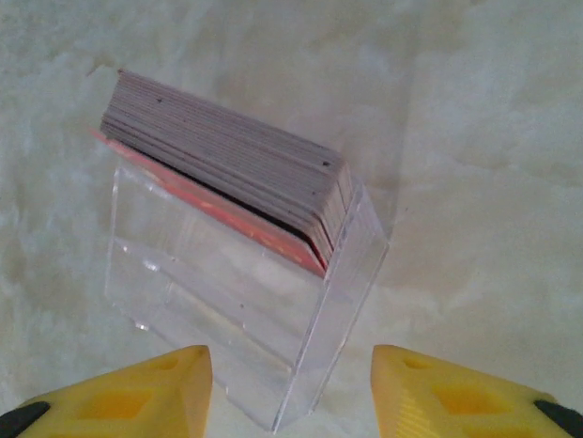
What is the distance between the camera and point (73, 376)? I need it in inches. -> 10.4 inches, roughly.
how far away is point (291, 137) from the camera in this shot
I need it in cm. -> Close to 9.3 centimetres.
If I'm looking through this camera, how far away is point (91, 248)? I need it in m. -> 0.252 metres, roughly.
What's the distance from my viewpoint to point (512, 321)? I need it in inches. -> Point (512, 321) sits about 5.5 inches away.
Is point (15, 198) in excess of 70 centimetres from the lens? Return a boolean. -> False
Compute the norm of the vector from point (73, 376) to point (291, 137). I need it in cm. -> That's roughly 27.1 centimetres.
